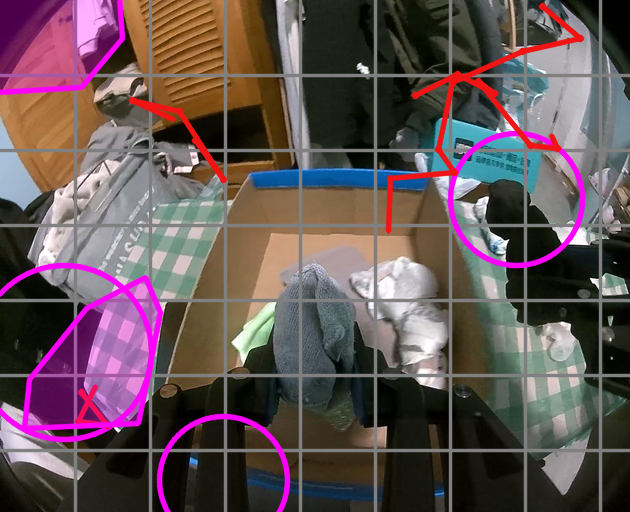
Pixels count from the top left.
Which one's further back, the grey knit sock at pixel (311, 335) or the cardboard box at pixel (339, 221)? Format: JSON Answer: {"result": "cardboard box"}
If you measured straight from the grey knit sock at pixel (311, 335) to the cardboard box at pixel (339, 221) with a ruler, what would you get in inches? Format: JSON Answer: {"result_in": 10.4}
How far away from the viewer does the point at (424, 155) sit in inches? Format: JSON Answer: {"result_in": 19.2}
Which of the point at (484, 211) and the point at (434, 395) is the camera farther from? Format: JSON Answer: {"result": "point at (484, 211)"}
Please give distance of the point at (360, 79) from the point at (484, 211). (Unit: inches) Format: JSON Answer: {"result_in": 15.9}
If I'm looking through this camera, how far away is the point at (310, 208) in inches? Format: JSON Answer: {"result_in": 12.5}
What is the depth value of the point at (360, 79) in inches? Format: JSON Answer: {"result_in": 17.0}
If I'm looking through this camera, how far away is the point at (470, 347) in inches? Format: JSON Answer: {"result_in": 5.8}
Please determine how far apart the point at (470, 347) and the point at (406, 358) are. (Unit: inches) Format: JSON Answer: {"result_in": 2.1}
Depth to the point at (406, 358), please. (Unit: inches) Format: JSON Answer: {"result_in": 6.4}
